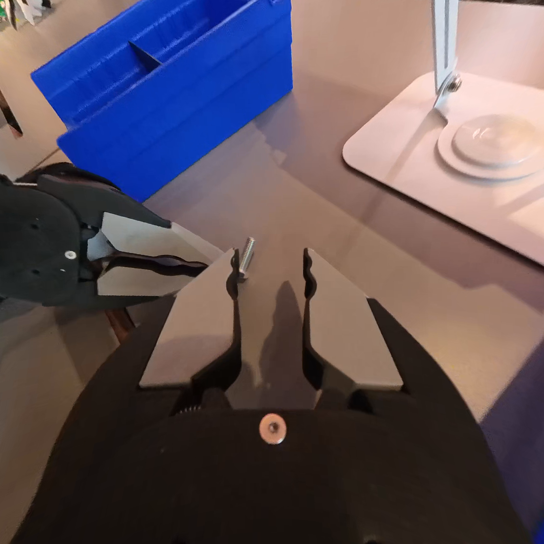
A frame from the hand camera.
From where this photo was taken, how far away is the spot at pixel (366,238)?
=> 8.1 in
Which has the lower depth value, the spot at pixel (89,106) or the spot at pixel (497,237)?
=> The spot at pixel (497,237)
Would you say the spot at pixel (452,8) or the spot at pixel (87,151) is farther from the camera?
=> The spot at pixel (87,151)
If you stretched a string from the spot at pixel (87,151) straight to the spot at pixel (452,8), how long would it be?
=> 12.6 in
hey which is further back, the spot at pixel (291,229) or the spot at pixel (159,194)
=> The spot at pixel (159,194)
